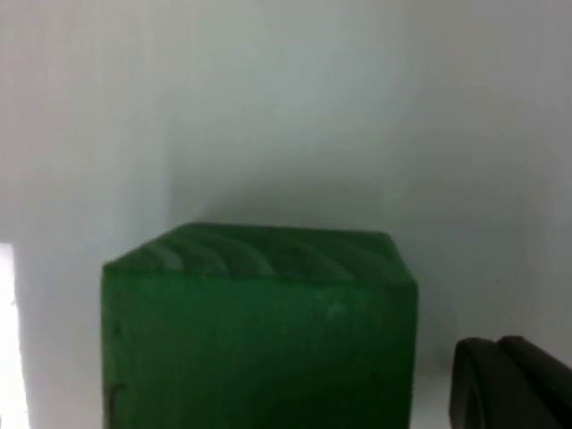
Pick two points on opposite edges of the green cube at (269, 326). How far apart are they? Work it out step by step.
Actual size ~ 4.9 cm
Edge pixels: (102, 326), (416, 326)
Apparent size = 416 - 102 = 314 px
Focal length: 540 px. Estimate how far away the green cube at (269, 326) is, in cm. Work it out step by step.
Distance from the camera = focal length * actual size / apparent size = 540 * 4.9 / 314 = 8.4 cm
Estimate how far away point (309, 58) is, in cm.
12.6
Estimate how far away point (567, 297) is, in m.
0.126
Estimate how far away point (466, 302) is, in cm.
12.9
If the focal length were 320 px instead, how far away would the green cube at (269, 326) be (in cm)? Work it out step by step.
Distance from the camera = focal length * actual size / apparent size = 320 * 4.9 / 314 = 5.0 cm
